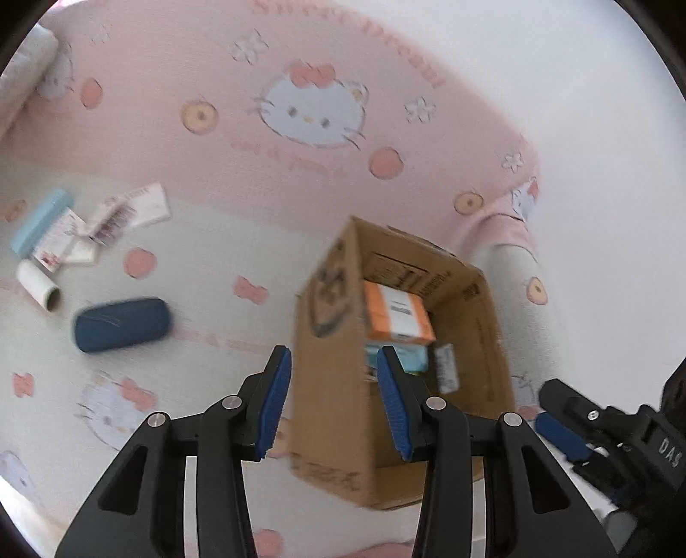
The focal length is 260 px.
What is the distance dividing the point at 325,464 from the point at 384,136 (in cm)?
49.8

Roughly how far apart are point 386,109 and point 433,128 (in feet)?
0.326

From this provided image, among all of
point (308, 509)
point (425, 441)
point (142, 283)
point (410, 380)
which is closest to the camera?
point (425, 441)

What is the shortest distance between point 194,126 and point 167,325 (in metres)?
0.338

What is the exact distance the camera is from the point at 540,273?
40.9 cm

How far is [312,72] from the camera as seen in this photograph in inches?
12.50

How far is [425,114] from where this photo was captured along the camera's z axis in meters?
0.386

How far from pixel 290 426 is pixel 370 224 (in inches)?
11.41

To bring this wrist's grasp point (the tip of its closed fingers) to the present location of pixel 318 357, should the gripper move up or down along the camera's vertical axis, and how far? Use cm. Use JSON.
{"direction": "down", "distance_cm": 4.5}

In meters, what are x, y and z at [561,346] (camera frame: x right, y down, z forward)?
(0.385, 0.103, 0.324)

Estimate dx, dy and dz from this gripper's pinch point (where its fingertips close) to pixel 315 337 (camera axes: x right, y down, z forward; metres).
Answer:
(-0.027, 0.027, 0.186)

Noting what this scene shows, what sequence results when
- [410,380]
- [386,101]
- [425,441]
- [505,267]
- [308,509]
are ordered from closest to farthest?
[425,441], [410,380], [308,509], [386,101], [505,267]

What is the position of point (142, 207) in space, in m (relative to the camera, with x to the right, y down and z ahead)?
(-0.352, -0.142, 0.366)

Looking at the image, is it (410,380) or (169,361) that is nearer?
(410,380)

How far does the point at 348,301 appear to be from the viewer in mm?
255

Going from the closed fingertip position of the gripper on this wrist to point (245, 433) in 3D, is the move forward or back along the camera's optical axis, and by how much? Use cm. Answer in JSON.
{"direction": "back", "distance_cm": 6.4}

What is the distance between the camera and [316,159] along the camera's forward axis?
0.438 m

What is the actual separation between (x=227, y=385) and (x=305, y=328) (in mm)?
137

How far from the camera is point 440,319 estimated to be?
436 mm

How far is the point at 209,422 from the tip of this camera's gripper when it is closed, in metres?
0.076

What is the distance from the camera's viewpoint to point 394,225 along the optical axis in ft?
1.806

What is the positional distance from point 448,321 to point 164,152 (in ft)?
1.962

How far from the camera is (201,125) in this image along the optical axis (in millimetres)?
352

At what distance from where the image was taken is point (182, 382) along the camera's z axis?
0.960 feet

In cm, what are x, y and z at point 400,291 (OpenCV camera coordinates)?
(9.6, 0.8, 39.4)

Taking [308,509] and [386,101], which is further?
[386,101]

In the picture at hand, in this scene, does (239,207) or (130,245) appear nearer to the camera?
(130,245)
